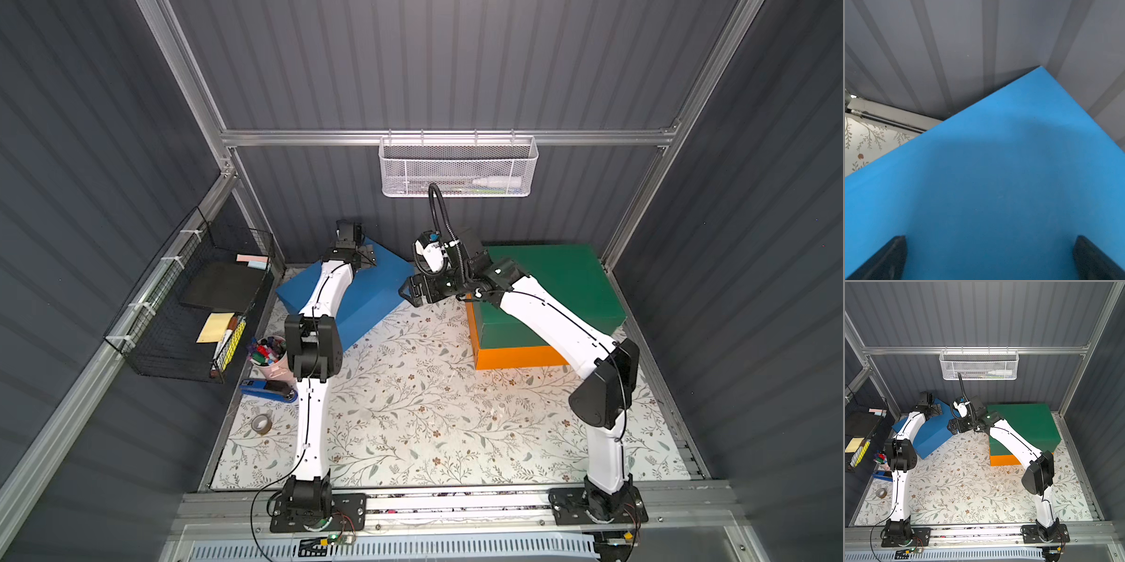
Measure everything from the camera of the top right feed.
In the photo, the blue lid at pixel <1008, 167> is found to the right of the gripper.
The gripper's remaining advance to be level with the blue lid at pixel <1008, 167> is 3.8 centimeters.
